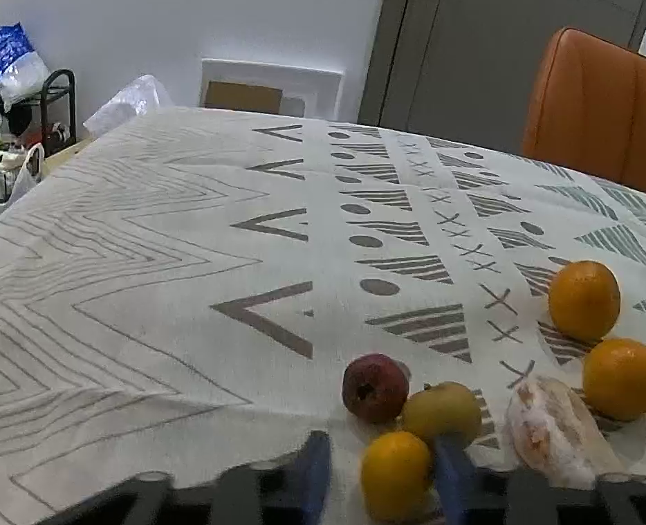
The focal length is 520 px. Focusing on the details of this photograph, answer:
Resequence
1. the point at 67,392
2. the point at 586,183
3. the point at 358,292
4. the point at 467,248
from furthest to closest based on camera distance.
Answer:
the point at 586,183 > the point at 467,248 > the point at 358,292 > the point at 67,392

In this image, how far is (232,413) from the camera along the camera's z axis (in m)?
0.173

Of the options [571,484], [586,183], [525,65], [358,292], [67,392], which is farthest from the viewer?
[525,65]

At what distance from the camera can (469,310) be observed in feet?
0.773

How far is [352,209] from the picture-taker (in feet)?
1.043

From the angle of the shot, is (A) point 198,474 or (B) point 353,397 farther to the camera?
(B) point 353,397

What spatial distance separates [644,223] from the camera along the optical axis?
0.386 meters

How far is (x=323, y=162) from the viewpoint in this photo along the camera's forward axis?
0.382 meters

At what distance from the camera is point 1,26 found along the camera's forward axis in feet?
4.430

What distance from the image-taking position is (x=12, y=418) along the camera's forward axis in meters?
0.154

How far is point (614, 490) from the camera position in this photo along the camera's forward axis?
0.078 meters

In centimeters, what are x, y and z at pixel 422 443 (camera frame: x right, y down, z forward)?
(3.0, 5.5, 14.8)

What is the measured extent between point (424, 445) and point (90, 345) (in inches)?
5.25

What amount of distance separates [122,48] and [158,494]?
1.746 meters

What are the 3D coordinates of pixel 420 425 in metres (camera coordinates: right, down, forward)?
(0.032, 0.054, 0.161)

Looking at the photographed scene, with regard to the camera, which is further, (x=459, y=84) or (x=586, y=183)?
(x=459, y=84)

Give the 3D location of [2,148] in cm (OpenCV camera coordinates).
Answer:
(-101.8, -38.4, 137.1)

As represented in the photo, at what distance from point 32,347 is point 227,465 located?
0.319 feet

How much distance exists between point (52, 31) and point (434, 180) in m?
1.674

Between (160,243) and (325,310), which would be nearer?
(325,310)

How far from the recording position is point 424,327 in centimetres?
22.3

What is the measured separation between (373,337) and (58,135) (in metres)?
1.706

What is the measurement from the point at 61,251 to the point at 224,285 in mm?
94
